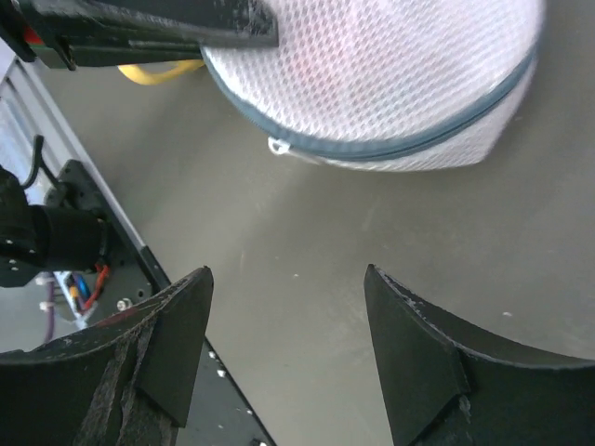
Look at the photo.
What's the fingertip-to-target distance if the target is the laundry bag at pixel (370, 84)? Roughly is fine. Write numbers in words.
nine centimetres
